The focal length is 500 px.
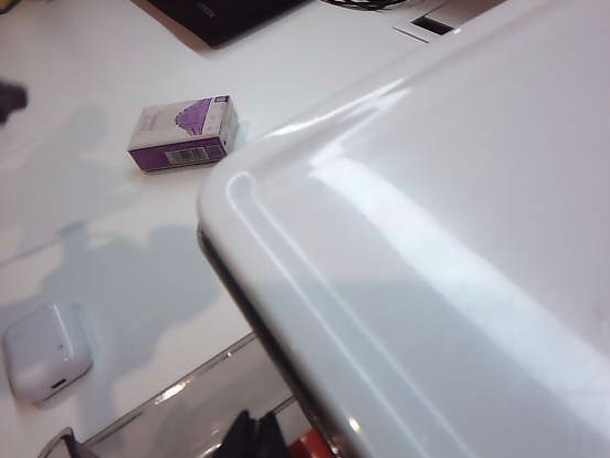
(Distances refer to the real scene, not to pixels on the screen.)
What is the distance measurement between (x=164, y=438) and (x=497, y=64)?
0.745ft

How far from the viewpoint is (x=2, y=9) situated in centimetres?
77.2

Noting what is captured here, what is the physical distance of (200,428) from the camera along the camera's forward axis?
0.254 meters

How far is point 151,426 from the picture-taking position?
10.22 inches

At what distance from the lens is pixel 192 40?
56.1 cm

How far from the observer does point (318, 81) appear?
448 millimetres

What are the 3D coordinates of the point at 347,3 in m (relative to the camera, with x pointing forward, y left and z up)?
(0.534, -0.045, 0.236)

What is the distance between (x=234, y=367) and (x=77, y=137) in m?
0.311

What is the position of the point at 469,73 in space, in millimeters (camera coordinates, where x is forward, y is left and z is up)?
(134, -43, 41)

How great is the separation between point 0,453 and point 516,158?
29.5 cm

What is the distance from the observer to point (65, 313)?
0.298 m

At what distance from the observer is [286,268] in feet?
0.333

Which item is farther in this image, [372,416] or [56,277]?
[56,277]

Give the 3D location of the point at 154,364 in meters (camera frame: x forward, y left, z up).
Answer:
(0.286, 0.086, -0.077)

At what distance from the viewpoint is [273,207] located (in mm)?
114

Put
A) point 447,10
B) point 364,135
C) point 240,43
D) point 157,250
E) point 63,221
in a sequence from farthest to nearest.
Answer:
point 240,43, point 447,10, point 63,221, point 157,250, point 364,135

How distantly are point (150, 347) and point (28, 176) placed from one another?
0.247 meters

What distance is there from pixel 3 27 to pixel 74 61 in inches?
9.23

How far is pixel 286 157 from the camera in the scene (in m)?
0.123

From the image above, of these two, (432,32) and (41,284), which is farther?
(432,32)

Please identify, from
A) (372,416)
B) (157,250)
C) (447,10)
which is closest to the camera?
(372,416)

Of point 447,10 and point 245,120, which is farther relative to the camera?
point 447,10

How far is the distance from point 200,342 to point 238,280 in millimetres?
199
